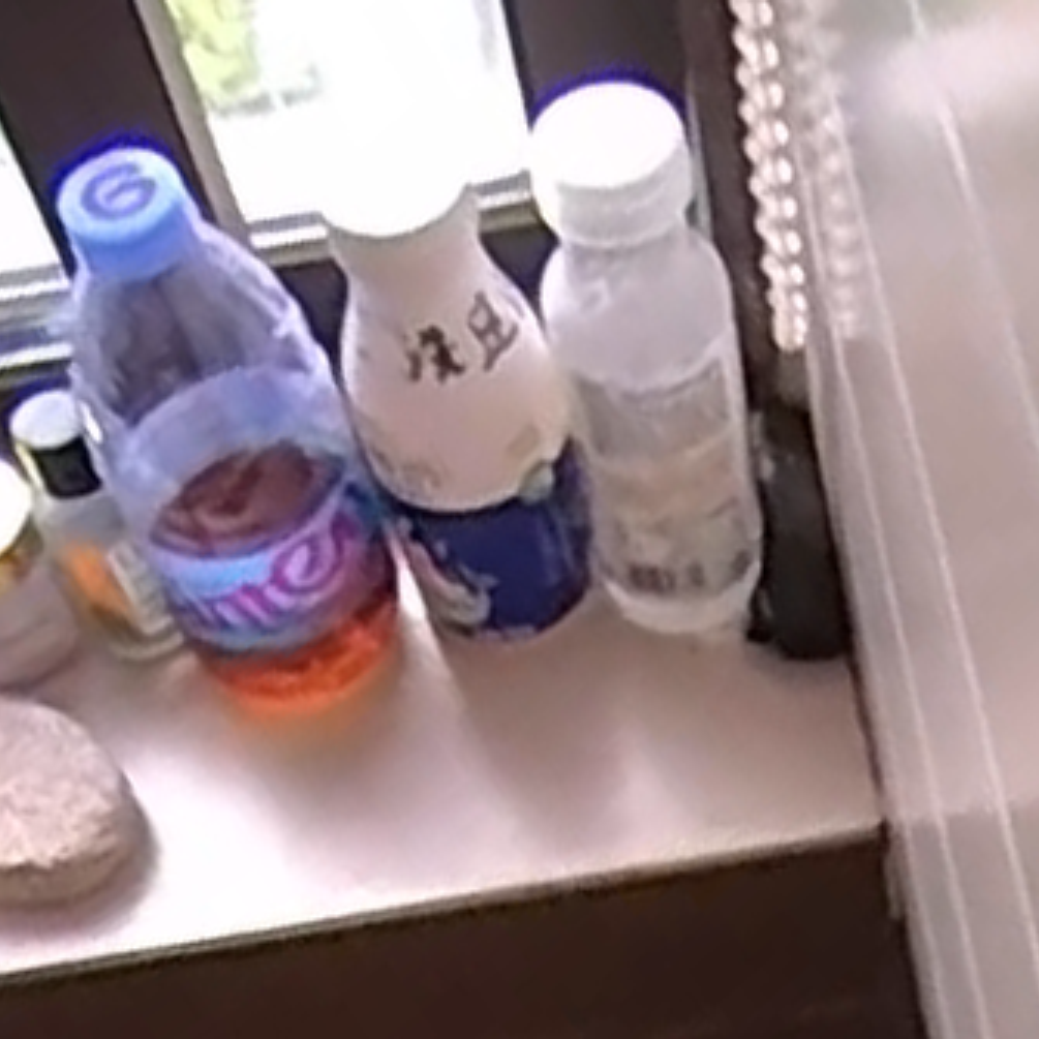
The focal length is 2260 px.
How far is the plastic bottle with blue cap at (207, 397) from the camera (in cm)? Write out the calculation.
Opposite edges: (118, 146), (313, 713)
True size ~ 17.5 cm
Size in the image = sqrt((313 - 118)**2 + (713 - 146)**2) = 600 px
Depth = focal length * true size / size in the image = 2260 * 17.5 / 600 = 65.9 cm
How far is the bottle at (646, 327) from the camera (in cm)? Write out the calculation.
Opposite edges: (601, 81), (689, 637)
True size ~ 16.2 cm
Size in the image = sqrt((689 - 601)**2 + (637 - 81)**2) = 563 px
Depth = focal length * true size / size in the image = 2260 * 16.2 / 563 = 65.0 cm
